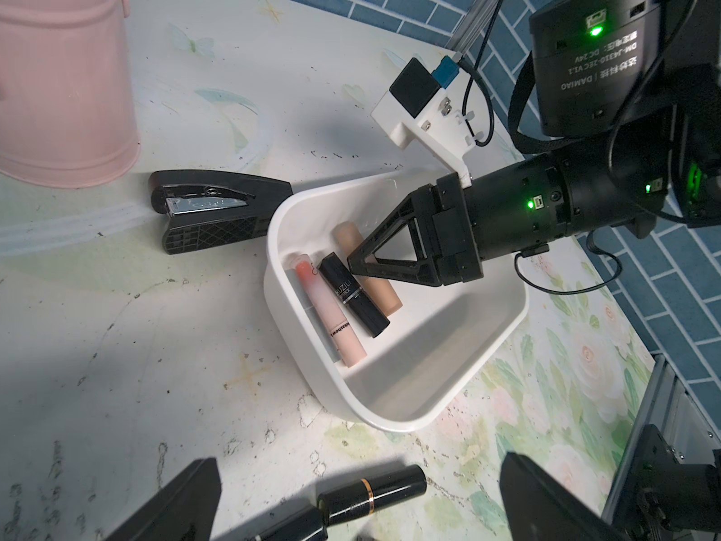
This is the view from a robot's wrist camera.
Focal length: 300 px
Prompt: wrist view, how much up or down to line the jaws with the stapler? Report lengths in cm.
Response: up 3.9 centimetres

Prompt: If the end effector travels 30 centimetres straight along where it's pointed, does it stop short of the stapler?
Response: no

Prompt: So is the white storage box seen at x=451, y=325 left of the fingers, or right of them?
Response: right

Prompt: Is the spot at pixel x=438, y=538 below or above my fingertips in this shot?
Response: below

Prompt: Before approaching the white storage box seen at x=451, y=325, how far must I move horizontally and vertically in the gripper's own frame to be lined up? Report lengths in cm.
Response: right 9.8 centimetres and down 8.8 centimetres

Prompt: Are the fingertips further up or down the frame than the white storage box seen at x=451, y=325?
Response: down

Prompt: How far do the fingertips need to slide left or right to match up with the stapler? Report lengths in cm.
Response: left 10.0 centimetres

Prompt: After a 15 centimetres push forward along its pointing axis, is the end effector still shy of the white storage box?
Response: yes

